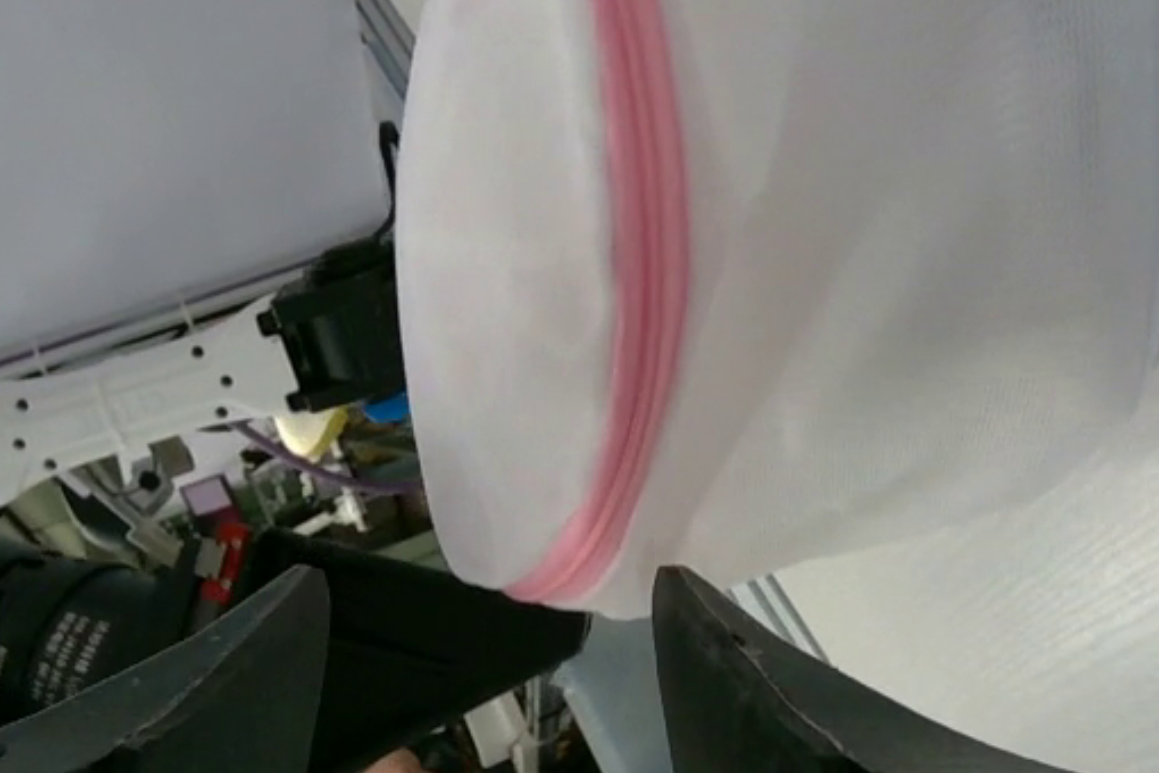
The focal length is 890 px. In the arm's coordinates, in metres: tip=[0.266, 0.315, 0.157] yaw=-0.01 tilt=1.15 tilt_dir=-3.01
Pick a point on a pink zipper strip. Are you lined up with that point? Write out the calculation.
Pink zipper strip: pixel (639, 87)
Where the gripper would land if it went straight down: (1126, 319)
Offset right in the image ≈ -0.032 m
Offset up in the image ≈ 0.062 m
Image right, in the arm's axes = (cos(yaw), sin(yaw)) = (cos(-0.01), sin(-0.01)) = (1.000, -0.010)
Image up, in the arm's axes = (-sin(yaw), cos(yaw)) = (0.010, 1.000)
Move = offset right × image right + offset up × image up = -0.032 × (1.000, -0.010) + 0.062 × (0.010, 1.000) = (-0.031, 0.062) m
Goal = tip + move = (0.266, 0.315) + (-0.031, 0.062) = (0.235, 0.377) m
Length of the move = √((-0.031)² + 0.062²) = 0.069 m
Lined up (within 0.02 m)? 0.069 ≥ 0.02, so no
